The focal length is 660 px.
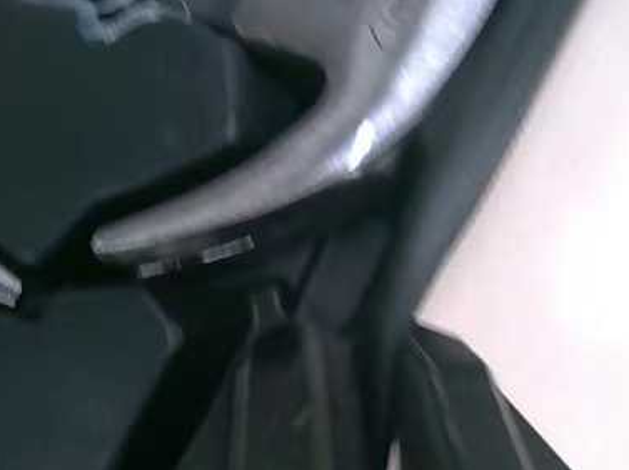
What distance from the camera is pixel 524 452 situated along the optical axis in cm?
6.6

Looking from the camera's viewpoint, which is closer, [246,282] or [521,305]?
[246,282]

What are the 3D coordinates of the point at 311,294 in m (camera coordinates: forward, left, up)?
(0.095, 0.001, -0.009)

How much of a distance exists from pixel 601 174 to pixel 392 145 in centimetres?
6.3

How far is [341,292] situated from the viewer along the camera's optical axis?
95mm

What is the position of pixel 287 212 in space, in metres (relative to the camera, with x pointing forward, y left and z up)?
(0.093, 0.004, 0.003)

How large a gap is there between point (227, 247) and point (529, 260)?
6.4 cm

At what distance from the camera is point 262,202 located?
0.093 m

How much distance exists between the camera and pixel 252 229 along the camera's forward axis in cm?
9.5

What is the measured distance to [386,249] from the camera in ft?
0.312

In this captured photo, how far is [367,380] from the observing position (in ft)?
0.282

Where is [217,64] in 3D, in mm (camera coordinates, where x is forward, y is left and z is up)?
(105, 15, 27)

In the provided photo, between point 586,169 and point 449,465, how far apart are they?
0.294 feet

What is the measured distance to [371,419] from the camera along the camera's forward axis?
0.084m

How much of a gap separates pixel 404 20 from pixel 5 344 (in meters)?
0.079

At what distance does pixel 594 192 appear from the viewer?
5.25 inches

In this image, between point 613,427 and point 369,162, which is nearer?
point 369,162

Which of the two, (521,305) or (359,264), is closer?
(359,264)

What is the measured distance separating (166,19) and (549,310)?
0.087 meters

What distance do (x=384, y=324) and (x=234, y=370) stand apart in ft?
0.075

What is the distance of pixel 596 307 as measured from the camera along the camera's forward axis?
0.412 ft
